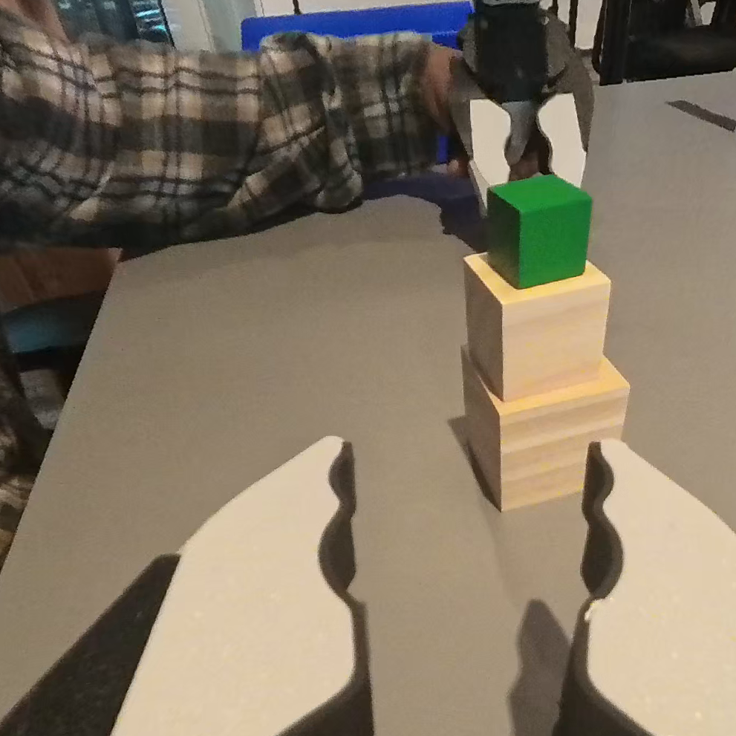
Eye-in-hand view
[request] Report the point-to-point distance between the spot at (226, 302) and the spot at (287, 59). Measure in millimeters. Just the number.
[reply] 187
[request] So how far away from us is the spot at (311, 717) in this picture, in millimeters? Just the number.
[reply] 63
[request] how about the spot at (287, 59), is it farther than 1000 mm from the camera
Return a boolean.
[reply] false
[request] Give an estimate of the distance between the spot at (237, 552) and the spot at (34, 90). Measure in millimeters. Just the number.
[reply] 433
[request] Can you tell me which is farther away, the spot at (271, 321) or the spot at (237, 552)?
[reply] spot at (271, 321)
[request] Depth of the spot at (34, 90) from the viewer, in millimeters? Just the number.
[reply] 443
